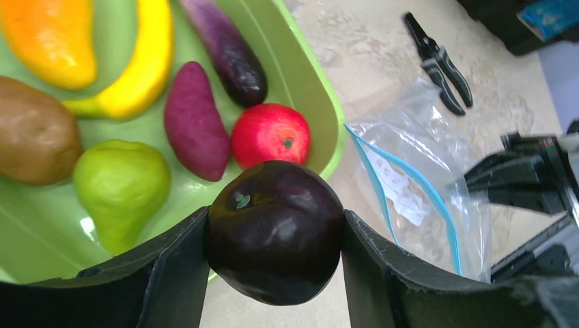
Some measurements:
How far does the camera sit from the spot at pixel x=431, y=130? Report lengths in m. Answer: Approx. 0.430 m.
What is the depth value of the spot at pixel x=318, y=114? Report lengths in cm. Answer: Approx. 29.7 cm.
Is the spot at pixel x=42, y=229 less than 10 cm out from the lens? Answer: No.
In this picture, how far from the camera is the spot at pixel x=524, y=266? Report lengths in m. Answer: Approx. 0.468 m.
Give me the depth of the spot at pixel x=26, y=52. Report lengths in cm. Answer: Approx. 21.8 cm.
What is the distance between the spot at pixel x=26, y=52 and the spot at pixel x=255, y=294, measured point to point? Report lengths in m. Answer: Approx. 0.250 m.
